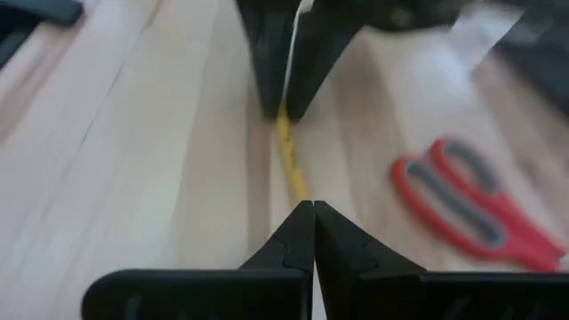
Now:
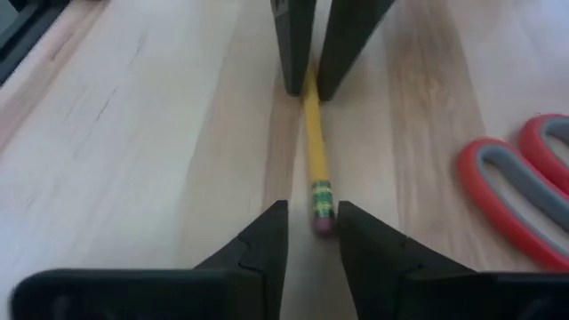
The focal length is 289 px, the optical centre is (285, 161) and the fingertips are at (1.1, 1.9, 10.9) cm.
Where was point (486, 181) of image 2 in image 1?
[413, 187]
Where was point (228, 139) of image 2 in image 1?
[212, 153]
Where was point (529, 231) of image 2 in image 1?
[444, 223]
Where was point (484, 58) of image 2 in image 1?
[403, 94]
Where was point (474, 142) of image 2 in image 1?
[402, 158]
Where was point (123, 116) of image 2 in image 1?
[110, 136]
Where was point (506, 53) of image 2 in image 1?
[417, 91]
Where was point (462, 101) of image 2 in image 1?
[391, 126]
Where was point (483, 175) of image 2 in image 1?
[410, 183]
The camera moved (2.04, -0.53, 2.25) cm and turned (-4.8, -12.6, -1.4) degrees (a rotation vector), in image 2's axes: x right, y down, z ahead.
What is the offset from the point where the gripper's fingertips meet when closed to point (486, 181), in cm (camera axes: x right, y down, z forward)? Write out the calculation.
Match in image 1: (413, 187)
Lens distortion: small, but the shift is too small to rely on once the turn is undone
Depth ≈ 11.6 cm
Right of the camera = (x - centre x) * depth / focal length = (486 - 285) * 11.6 / 289 = 8.1 cm
Down from the camera = (y - centre y) * depth / focal length = (181 - 161) * 11.6 / 289 = 0.8 cm
Offset = (right, down, depth) - fingertips = (8.1, 0.8, 11.6) - (1.1, 1.9, 10.9) = (7.0, -1.1, 0.7) cm
If I closed now, would that point be between the fingertips? no
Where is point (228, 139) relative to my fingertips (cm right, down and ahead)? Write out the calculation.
Match in image 1: (212, 153)
Lens distortion: small
Without the rotation = (212, 153) rotated by (4.8, 12.6, 1.4) degrees = (277, 128)
Shift in x = 277 - 228 = 49 px
Pixels from centre = 277 - 285 = -8 px
Depth = (focal length * move right - pixels from centre * move ahead) / shift = (289 * 2.04 - (-8) * 2.25) / 49 = (589.56 - (-18)) / 49 = 607.56 / 49 = 12.4 cm
Right of the camera = (x - centre x) * depth / focal length = (228 - 285) * 12.4 / 289 = -2.4 cm
Down from the camera = (y - centre y) * depth / focal length = (139 - 161) * 12.4 / 289 = -0.9 cm
Offset = (right, down, depth) - fingertips = (-2.4, -0.9, 12.4) - (1.1, 1.9, 10.9) = (-3.5, -2.8, 1.5) cm
If I closed now, would that point be between the fingertips? no
